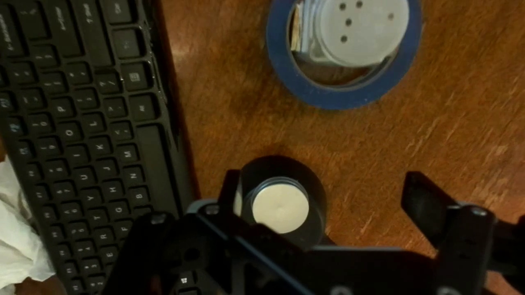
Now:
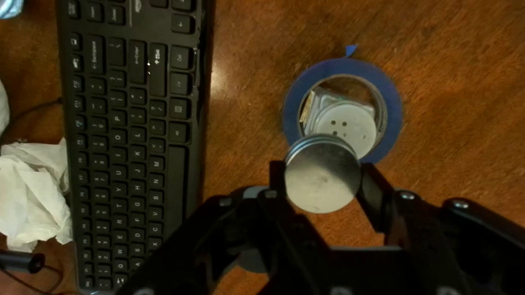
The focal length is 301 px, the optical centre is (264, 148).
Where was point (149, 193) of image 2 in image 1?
[130, 192]
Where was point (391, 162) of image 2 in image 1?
[415, 79]
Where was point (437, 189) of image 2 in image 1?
[479, 96]
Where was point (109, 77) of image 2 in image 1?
[34, 56]
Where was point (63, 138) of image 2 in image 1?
[5, 154]
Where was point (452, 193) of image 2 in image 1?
[498, 96]
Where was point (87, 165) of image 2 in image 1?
[42, 177]
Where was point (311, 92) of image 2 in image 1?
[297, 6]
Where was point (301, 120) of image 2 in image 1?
[293, 48]
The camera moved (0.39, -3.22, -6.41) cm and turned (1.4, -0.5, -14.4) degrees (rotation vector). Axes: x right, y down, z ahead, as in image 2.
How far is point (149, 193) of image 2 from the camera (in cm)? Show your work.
In image 1: (130, 192)
Lens distortion: small
Without the rotation = (130, 192) rotated by (-1.4, 0.5, 14.4) degrees = (125, 165)
Shift in y = 165 - 193 = -28 px
Pixels from centre = 165 - 148 = 17 px
Depth = (focal length · move down - pixels from centre · move ahead) / shift = (301 · (-3.22) - 17 · (-6.41)) / (-28) = (-969.22 - (-108.97)) / (-28) = -860.25 / (-28) = 30.7 cm
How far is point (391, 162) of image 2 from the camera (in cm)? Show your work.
In image 1: (415, 79)
Lens distortion: small
Without the rotation = (415, 79) rotated by (-1.4, 0.5, 14.4) degrees = (429, 126)
Shift in x = 429 - 391 = 38 px
Pixels from centre = 429 - 264 = 165 px
Depth = (focal length · move right - pixels from centre · move ahead) / shift = (301 · 0.39 - 165 · (-6.41)) / 38 = (117.39 - (-1057.65)) / 38 = 1175.04 / 38 = 30.9 cm
